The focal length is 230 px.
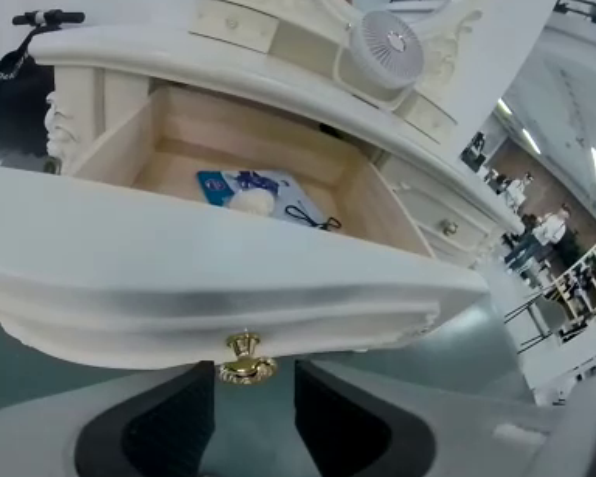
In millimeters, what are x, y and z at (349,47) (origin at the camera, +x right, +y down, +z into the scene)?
(98, -329, 345)

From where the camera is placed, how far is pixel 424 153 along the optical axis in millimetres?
321

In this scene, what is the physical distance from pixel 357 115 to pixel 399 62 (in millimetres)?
203

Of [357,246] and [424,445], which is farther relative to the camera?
[357,246]

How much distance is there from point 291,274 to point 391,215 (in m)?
0.221

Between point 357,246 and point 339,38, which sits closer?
point 357,246

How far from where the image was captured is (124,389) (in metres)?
0.060

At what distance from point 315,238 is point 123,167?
0.192m

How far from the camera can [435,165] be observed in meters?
0.336

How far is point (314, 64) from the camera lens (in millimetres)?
472

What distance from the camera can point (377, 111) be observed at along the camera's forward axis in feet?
1.315

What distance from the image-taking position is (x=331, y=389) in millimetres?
79

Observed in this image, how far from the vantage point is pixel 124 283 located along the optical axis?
7.6cm

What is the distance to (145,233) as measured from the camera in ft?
0.294

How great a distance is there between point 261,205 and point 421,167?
263 mm

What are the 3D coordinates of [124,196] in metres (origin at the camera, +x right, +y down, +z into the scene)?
(-0.081, -0.021, 0.092)

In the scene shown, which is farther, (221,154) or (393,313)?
(221,154)
